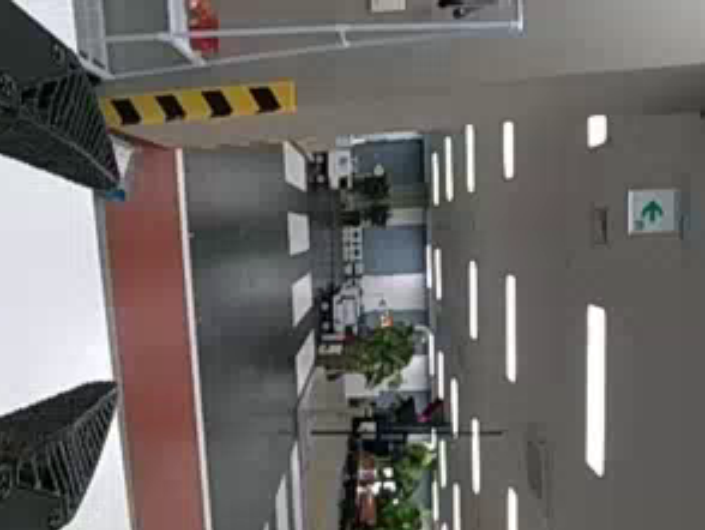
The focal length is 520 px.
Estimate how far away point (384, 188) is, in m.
11.547
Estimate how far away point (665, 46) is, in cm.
176.7
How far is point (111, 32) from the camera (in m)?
2.013
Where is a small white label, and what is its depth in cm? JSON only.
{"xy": [655, 205], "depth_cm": 268.7}
